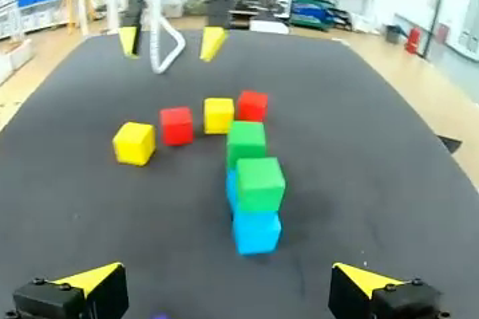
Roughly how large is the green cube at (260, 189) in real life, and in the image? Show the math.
Real size ≈ 3.8 cm
Edges: (260, 158), (260, 211)
Size in pixels = 211 − 158 = 53 px
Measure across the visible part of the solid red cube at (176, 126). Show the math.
Real size ≈ 4.0 cm
Edges: (175, 107), (178, 143)
Size in pixels = √((178 − 175)² + (143 − 107)²) = 36 px
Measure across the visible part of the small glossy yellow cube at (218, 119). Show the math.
Real size ≈ 4.1 cm
Edges: (218, 98), (218, 133)
Size in pixels = 133 − 98 = 35 px
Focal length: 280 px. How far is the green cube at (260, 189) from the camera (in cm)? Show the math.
Distance from the camera = focal length × real size / size in pixels = 280 × 3.8 / 53 = 20.1 cm
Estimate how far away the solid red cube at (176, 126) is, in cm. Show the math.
Distance from the camera = focal length × real size / size in pixels = 280 × 4.0 / 36 = 31.1 cm
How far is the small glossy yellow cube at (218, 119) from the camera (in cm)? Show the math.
Distance from the camera = focal length × real size / size in pixels = 280 × 4.1 / 35 = 32.8 cm
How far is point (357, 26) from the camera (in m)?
3.85
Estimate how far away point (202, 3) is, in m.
3.43
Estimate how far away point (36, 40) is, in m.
2.83
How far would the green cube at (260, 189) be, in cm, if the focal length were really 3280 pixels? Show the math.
Distance from the camera = focal length × real size / size in pixels = 3280 × 3.8 / 53 = 235.2 cm
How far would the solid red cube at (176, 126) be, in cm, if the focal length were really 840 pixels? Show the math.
Distance from the camera = focal length × real size / size in pixels = 840 × 4.0 / 36 = 93.3 cm
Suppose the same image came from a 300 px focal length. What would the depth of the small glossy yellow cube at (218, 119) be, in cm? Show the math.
Distance from the camera = focal length × real size / size in pixels = 300 × 4.1 / 35 = 35.1 cm
